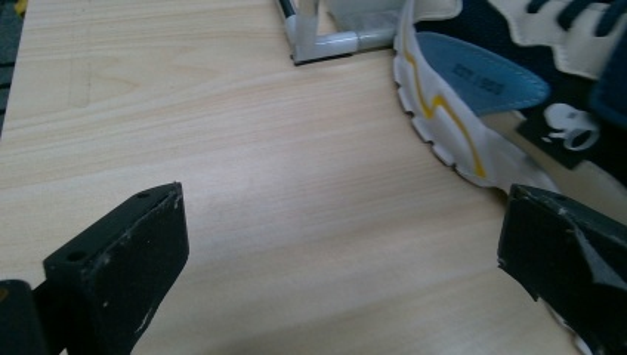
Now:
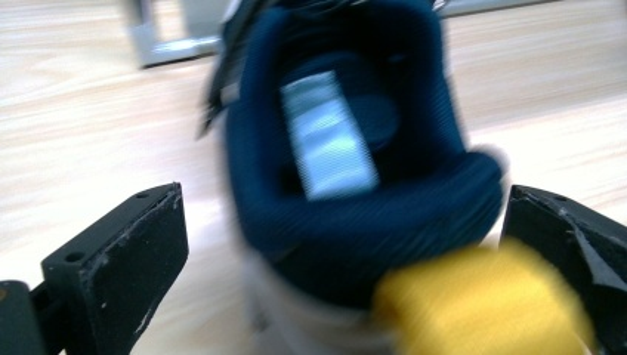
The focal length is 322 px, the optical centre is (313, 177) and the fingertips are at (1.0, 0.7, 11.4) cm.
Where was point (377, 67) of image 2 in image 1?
out of view
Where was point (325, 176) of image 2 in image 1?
out of view
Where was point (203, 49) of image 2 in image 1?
[362, 45]
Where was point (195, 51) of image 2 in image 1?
[355, 46]
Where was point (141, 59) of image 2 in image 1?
[297, 56]
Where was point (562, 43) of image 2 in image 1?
out of view
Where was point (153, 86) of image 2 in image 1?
[312, 86]
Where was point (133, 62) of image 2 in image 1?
[283, 58]
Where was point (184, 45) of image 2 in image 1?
[345, 39]
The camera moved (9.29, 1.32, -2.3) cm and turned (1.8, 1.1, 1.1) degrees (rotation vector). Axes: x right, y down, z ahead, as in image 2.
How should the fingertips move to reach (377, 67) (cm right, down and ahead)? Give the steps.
Match in image 1: out of view, so can't triangulate
Depth ≈ 11.9 cm
Right of the camera = (x - centre x) × depth / focal length = (377 - 313) × 11.9 / 322 = 2.4 cm
Down from the camera = (y - centre y) × depth / focal length = (67 - 177) × 11.9 / 322 = -4.1 cm
From the fingertips = (right, down, depth) - fingertips = (2.4, -4.1, 11.9) - (1.0, 0.7, 11.4) = (1.4, -4.8, 0.5) cm
Between the fingers? no
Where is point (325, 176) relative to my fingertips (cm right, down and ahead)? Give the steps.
Match in image 1: out of view, so can't triangulate
Depth ≈ 9.9 cm
Right of the camera = (x - centre x) × depth / focal length = (325 - 313) × 9.9 / 322 = 0.4 cm
Down from the camera = (y - centre y) × depth / focal length = (176 - 177) × 9.9 / 322 = 0.0 cm
From the fingertips = (right, down, depth) - fingertips = (0.4, 0.0, 9.9) - (1.0, 0.7, 11.4) = (-0.6, -0.7, -1.5) cm
Between the fingers? maybe
